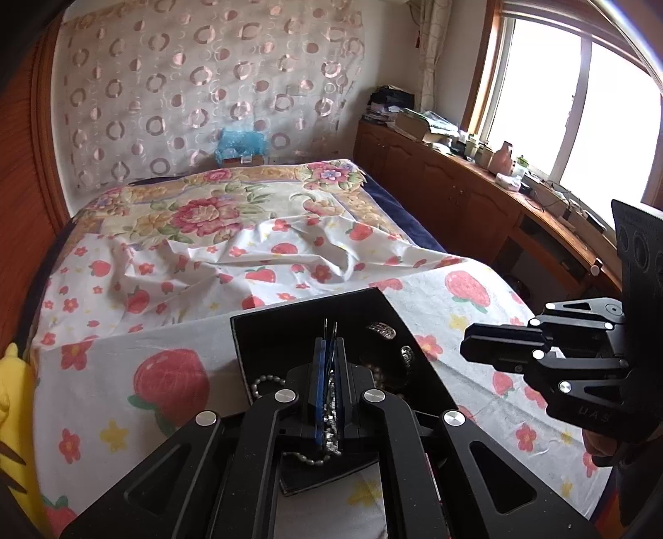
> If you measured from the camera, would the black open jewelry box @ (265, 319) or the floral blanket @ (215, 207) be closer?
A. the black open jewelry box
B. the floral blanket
A. the black open jewelry box
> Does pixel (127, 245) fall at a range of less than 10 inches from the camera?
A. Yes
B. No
B. No
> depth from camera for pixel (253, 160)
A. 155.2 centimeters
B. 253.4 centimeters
A. 155.2 centimeters
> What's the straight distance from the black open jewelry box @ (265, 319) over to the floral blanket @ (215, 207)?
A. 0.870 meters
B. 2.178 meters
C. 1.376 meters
A. 0.870 meters
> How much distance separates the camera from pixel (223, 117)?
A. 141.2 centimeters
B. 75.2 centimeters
A. 141.2 centimeters
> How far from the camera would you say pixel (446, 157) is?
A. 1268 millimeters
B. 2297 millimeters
A. 1268 millimeters
